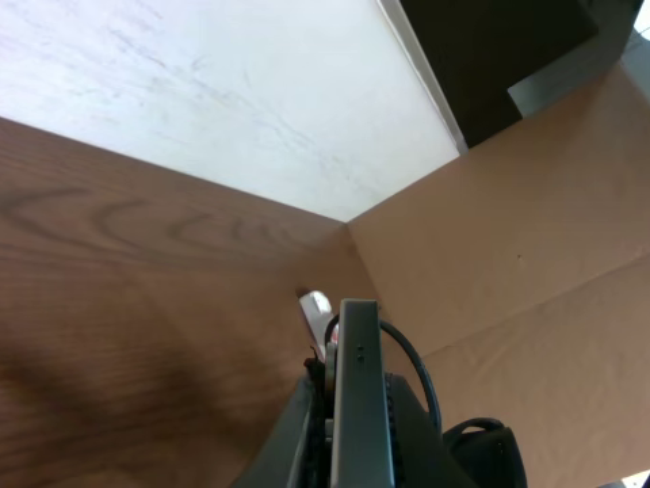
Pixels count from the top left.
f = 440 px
distance camera the phone seen at <359, 354>
Options: 87 mm | 42 mm

87 mm

Judge whether pixel <469, 209> lies more than 700 mm away from the camera.
Options: No | Yes

Yes

How far is pixel <455, 189> to the phone seen at <359, 354>?
Options: 1080 mm | 1909 mm

1080 mm

Distance of pixel <327, 233> from the lens?
Options: 537 mm | 2123 mm | 1068 mm | 4224 mm

1068 mm

depth of pixel <251, 315>
Options: 639 mm | 1342 mm

639 mm

Checking: how far is pixel <505, 271> from my camera right now?
Options: 724 mm | 1032 mm | 1471 mm

1032 mm

